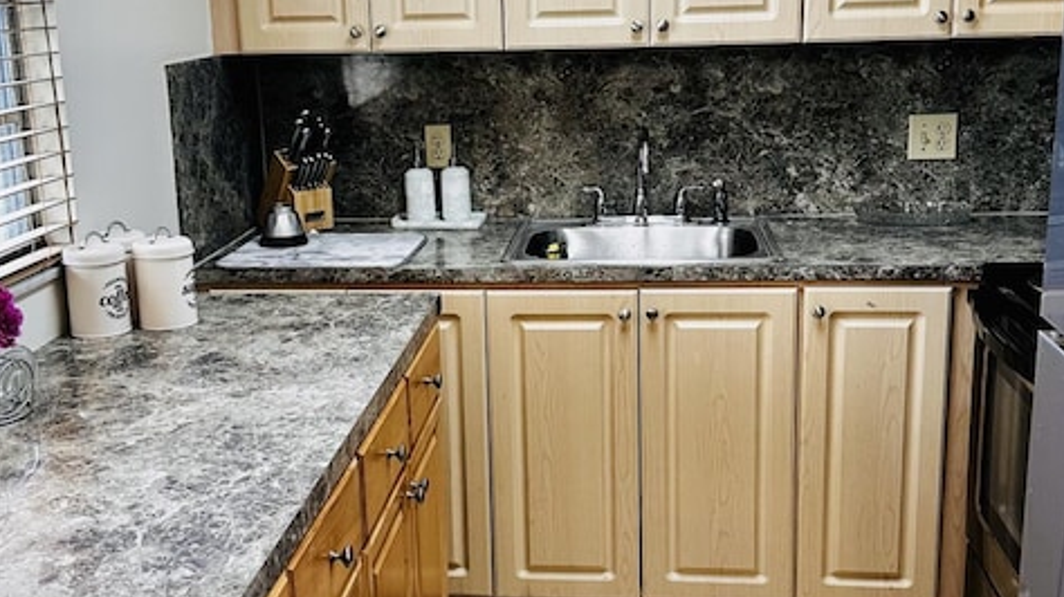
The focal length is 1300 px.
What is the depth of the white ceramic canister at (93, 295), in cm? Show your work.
Edge pixels: (92, 235), (103, 340)
Physical size ~ 19.1 cm
Size in the image = sqrt((103 - 92)**2 + (340 - 235)**2) = 106 px
Distance from the camera = focal length * physical size / size in the image = 1300 * 19.1 / 106 = 234.2 cm
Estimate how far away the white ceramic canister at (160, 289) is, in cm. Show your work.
Edge pixels: (160, 233), (166, 332)
Physical size ~ 18.7 cm
Size in the image = sqrt((166 - 160)**2 + (332 - 233)**2) = 99 px
Distance from the camera = focal length * physical size / size in the image = 1300 * 18.7 / 99 = 245.6 cm
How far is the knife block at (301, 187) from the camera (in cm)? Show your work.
Edge pixels: (311, 158), (311, 233)
Physical size ~ 19.1 cm
Size in the image = 233 - 158 = 75 px
Distance from the camera = focal length * physical size / size in the image = 1300 * 19.1 / 75 = 331.1 cm
